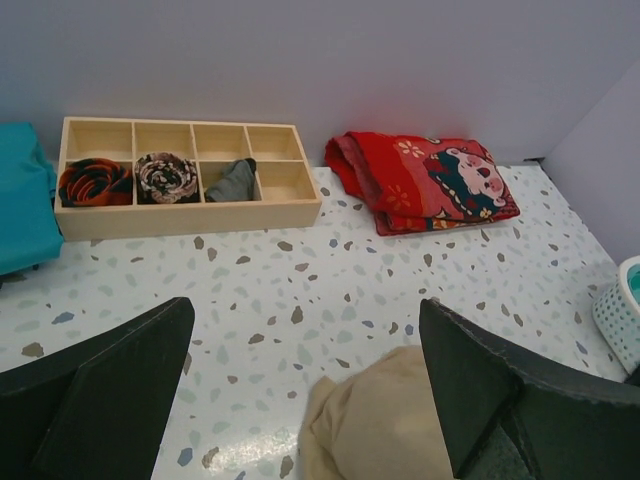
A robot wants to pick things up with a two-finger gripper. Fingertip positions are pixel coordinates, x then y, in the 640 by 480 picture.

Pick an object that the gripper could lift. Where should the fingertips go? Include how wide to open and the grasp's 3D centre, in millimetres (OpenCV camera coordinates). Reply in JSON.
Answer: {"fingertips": [[124, 177], [204, 178]], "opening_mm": 90, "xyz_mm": [-194, -78, 468]}

